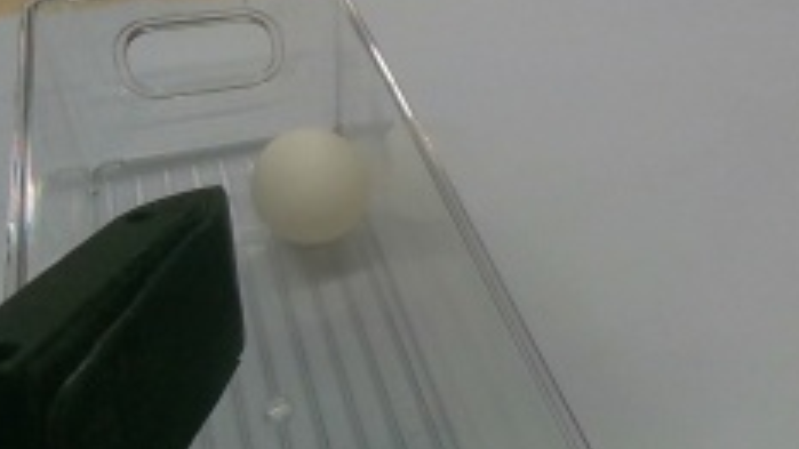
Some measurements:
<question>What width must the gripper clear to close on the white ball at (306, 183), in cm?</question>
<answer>Approx. 3.7 cm</answer>
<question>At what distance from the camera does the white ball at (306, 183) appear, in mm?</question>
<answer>Approx. 240 mm</answer>
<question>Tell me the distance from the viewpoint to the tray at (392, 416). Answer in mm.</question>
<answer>Approx. 222 mm</answer>
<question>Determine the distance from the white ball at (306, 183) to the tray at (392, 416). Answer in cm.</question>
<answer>Approx. 7.8 cm</answer>
